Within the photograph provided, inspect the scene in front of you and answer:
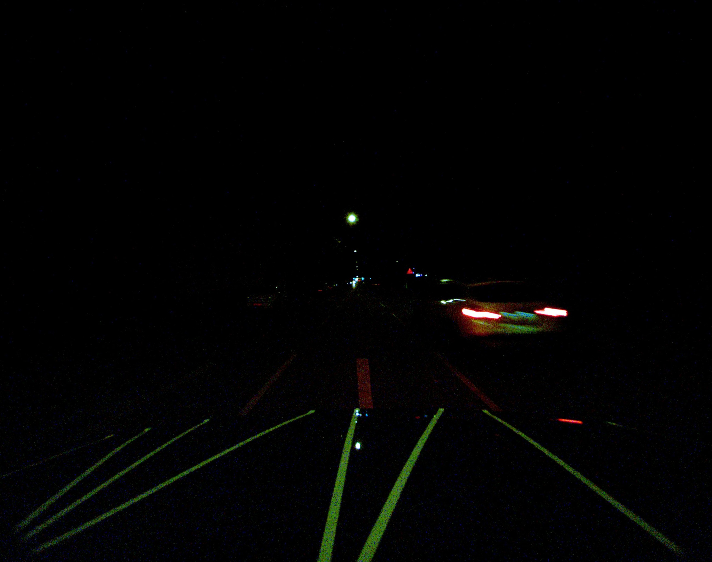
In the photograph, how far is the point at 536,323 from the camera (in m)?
3.20

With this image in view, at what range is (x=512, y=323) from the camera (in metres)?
3.29

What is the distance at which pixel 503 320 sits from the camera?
337cm

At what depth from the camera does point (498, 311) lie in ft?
11.6

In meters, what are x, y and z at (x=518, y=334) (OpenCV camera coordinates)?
(2.06, 0.66, 3.21)

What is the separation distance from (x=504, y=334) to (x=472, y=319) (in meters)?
0.72

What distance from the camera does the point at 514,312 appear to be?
337 centimetres

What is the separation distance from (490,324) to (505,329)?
21cm

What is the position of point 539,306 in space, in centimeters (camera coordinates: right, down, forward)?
(264, 33, 363)

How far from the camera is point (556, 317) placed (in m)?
3.28

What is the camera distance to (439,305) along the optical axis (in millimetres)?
5769

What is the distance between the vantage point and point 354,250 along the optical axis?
54.6m

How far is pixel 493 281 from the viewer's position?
1238 centimetres

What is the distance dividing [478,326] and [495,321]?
371 millimetres

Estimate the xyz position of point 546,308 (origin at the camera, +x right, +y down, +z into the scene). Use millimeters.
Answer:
(2728, 363, 3614)
